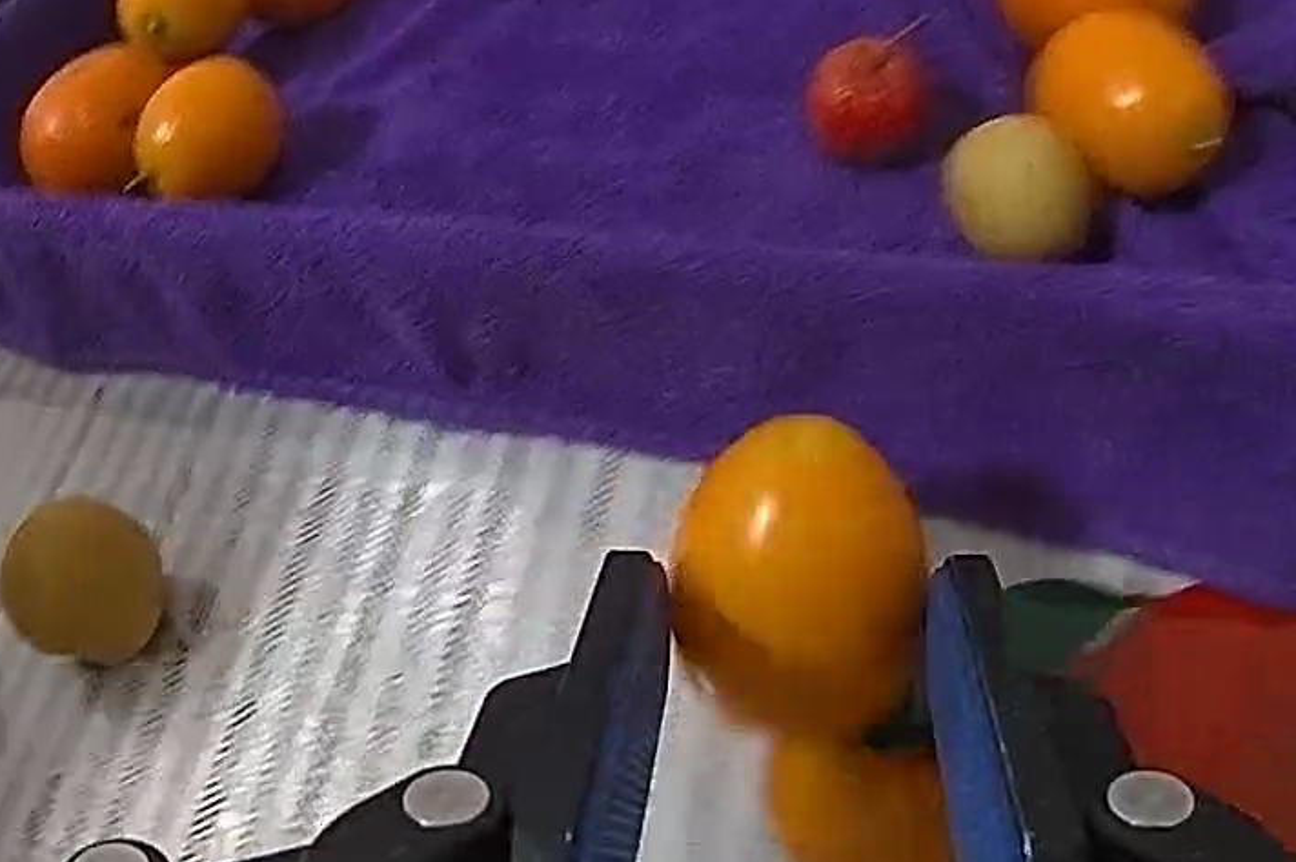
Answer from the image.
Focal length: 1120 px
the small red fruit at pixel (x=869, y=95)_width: 2.3 cm
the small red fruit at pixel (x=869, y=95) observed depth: 19.6 cm
